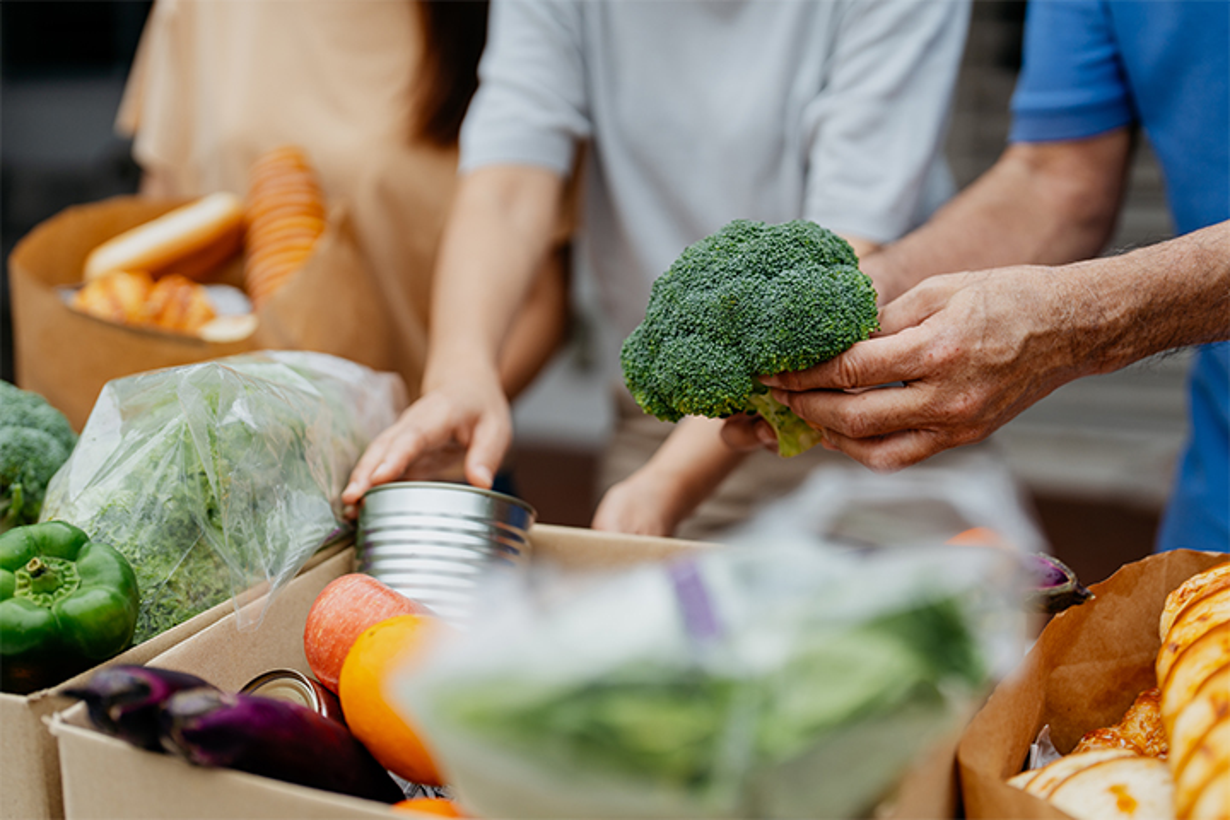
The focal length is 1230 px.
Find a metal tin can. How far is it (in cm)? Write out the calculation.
Pixel: (441, 540)
Edges: (357, 542), (528, 538)
Span in the image = sqrt((528 - 357)**2 + (542 - 538)**2) = 171 px
Physical span ~ 10.2 cm
Depth = focal length * physical span / span in the image = 1230 * 10.2 / 171 = 73.4 cm
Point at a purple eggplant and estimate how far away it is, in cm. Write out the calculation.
Pixel: (272, 742)
Edges: (163, 711), (400, 790)
Span in the image = sqrt((400 - 163)**2 + (790 - 711)**2) = 250 px
Physical span ~ 11.1 cm
Depth = focal length * physical span / span in the image = 1230 * 11.1 / 250 = 54.6 cm
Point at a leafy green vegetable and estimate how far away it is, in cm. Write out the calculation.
Pixel: (728, 708)
Edges: (446, 718), (979, 661)
Span in the image = sqrt((979 - 446)**2 + (718 - 661)**2) = 536 px
Physical span ~ 19.3 cm
Depth = focal length * physical span / span in the image = 1230 * 19.3 / 536 = 44.3 cm
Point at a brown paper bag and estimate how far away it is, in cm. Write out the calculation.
Pixel: (128, 351)
Edges: (12, 310), (412, 313)
Span in the image = sqrt((412 - 12)**2 + (313 - 310)**2) = 400 px
Physical span ~ 32.8 cm
Depth = focal length * physical span / span in the image = 1230 * 32.8 / 400 = 100.9 cm
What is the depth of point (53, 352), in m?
0.970
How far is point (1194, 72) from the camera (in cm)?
89.5
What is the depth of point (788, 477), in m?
1.170
